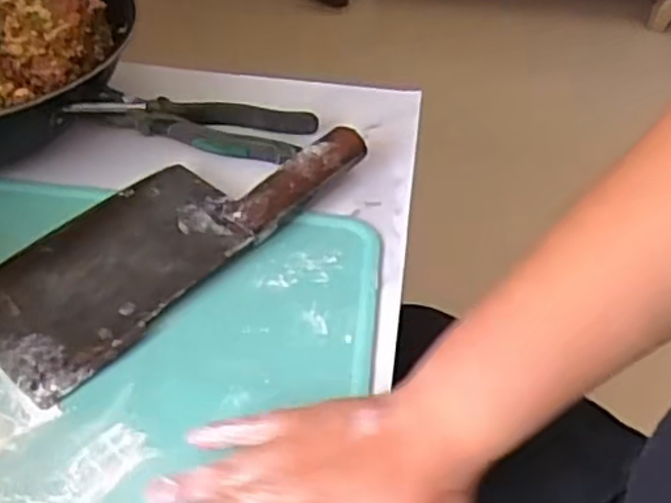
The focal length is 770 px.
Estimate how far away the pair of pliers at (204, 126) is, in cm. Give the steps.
Edges: (71, 105), (309, 134)
Physical span parallel to the image plane: about 19.7 cm
Apparent span = sqrt((309 - 71)^2 + (134 - 105)^2) = 240 px
Distance from the camera = focal length * physical span / apparent span = 770 * 19.7 / 240 = 63.2 cm
